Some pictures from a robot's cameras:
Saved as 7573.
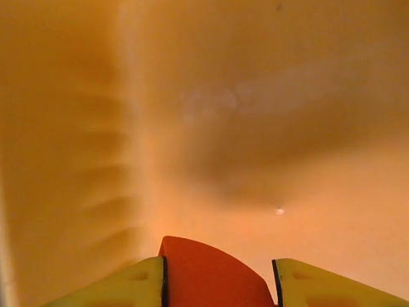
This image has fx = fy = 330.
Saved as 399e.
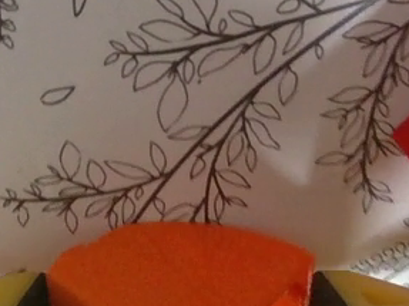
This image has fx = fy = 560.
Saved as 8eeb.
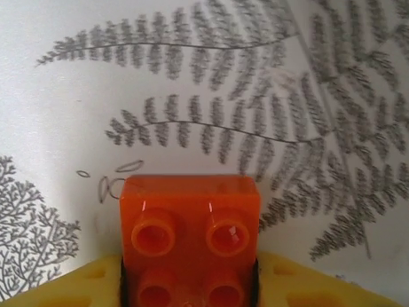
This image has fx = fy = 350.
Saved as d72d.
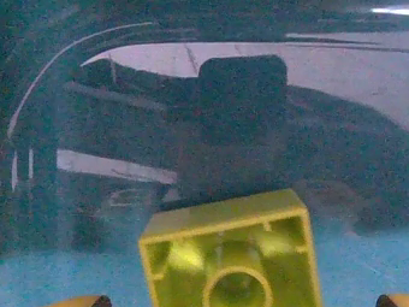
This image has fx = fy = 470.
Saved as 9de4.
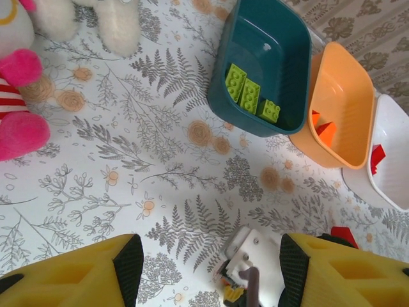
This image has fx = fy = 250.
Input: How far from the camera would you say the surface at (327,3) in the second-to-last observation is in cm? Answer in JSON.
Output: {"result_cm": 9.3}
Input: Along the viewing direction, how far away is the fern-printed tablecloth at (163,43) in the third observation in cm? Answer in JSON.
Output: {"result_cm": 7.5}
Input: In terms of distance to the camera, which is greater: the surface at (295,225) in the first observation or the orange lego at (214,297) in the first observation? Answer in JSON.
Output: {"result": "surface at (295,225) in the first observation"}
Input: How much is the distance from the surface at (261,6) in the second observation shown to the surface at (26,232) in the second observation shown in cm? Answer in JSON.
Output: {"result_cm": 5.6}
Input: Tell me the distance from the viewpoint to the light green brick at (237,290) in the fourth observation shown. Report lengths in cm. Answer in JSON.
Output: {"result_cm": 9.6}
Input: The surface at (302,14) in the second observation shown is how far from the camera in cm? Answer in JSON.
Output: {"result_cm": 8.0}
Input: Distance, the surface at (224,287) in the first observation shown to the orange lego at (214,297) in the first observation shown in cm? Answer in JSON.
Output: {"result_cm": 0.4}
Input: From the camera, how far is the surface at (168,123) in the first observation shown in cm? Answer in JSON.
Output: {"result_cm": 14.7}
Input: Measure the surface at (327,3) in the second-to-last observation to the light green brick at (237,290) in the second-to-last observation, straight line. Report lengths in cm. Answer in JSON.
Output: {"result_cm": 6.2}
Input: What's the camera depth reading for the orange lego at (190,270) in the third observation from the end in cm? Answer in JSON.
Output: {"result_cm": 8.3}
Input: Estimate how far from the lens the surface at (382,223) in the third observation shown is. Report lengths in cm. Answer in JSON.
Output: {"result_cm": 9.6}
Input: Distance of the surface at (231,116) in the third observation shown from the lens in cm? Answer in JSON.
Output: {"result_cm": 8.2}
